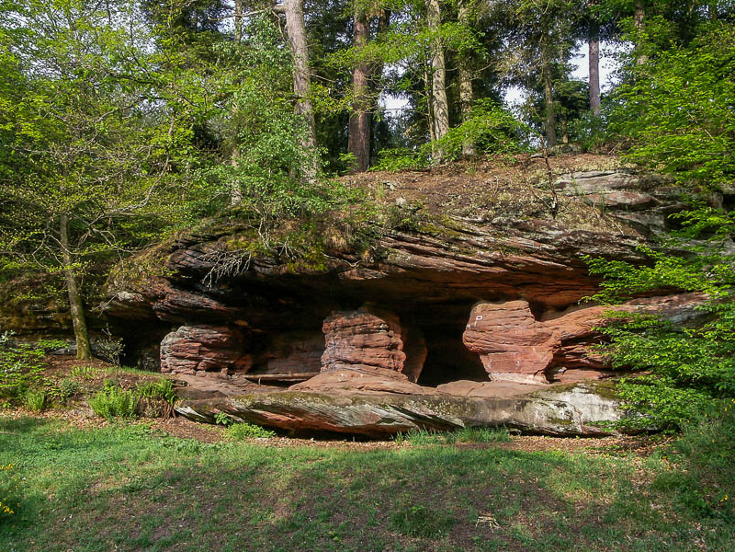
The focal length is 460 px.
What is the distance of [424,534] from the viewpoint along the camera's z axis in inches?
212

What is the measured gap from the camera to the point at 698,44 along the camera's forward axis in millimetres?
13194

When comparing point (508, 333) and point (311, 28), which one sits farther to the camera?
point (311, 28)

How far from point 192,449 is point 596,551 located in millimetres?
6922

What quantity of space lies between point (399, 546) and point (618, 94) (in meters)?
10.7

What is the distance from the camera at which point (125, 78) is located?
12988mm

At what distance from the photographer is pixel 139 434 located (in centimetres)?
966

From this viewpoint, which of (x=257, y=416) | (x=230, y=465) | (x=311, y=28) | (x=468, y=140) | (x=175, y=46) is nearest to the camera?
(x=230, y=465)

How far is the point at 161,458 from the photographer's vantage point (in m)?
8.16

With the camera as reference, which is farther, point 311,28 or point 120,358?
point 311,28

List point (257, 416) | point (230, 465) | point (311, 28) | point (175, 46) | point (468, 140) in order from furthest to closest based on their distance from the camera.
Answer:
point (311, 28) > point (175, 46) > point (468, 140) > point (257, 416) > point (230, 465)

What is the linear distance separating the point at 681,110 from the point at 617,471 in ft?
22.5

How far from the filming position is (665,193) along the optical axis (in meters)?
9.28

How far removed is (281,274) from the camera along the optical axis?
37.8 feet

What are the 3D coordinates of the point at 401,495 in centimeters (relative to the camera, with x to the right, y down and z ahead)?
(47, 303, 631)

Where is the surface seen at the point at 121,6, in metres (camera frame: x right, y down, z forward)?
(-7.65, -8.37, 14.36)

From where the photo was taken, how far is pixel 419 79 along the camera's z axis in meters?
17.6

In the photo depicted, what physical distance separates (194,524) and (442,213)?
7372mm

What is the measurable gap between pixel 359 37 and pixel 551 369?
13.6m

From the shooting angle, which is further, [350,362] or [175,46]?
[175,46]

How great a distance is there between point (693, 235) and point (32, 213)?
53.5 feet

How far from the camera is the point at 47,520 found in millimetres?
6066

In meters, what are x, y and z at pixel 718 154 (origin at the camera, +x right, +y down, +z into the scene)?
(6.18, -2.14, 7.93)
